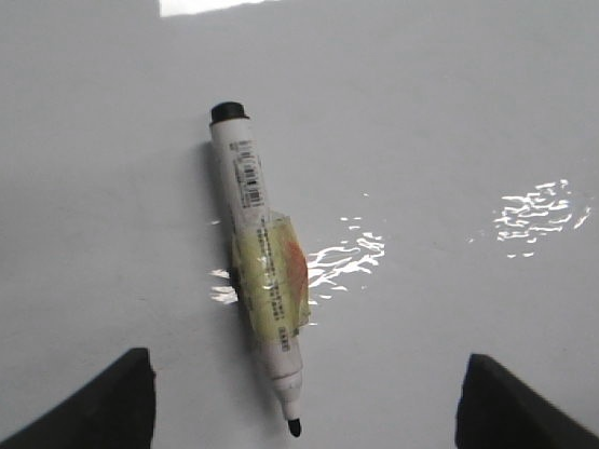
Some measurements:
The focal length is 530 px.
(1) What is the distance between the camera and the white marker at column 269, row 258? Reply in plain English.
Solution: About 19.7 centimetres.
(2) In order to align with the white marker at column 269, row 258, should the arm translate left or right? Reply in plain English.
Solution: Confirmed: left.
